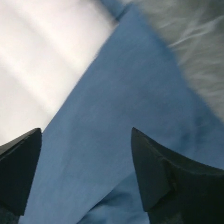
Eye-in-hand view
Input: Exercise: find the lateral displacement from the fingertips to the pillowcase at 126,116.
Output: Right by 5.3 cm.
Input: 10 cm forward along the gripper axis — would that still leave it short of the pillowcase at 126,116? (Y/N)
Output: N.
